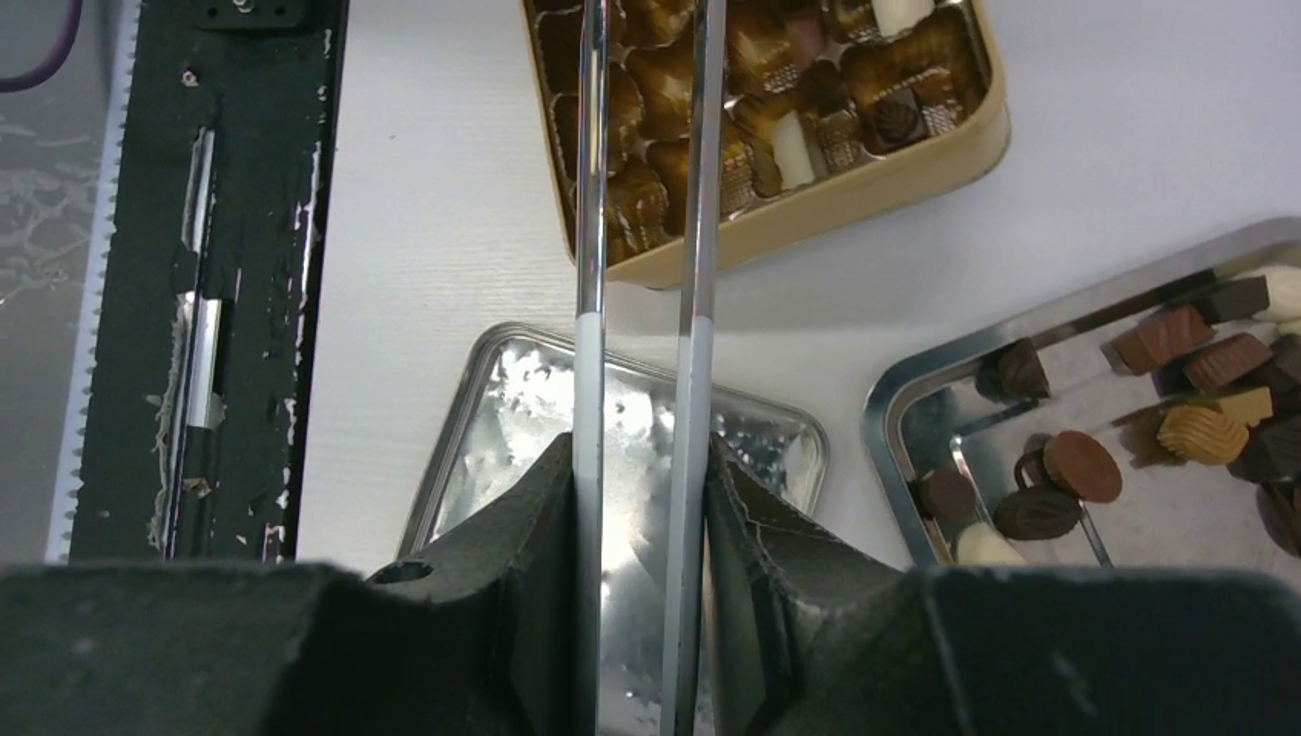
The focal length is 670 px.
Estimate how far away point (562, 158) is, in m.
0.299
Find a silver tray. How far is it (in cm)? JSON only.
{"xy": [513, 405], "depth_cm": 34.0}
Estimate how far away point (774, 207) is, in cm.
25.7
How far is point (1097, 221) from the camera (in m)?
0.338
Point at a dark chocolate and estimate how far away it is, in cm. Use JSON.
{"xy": [1036, 514], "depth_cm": 30.4}
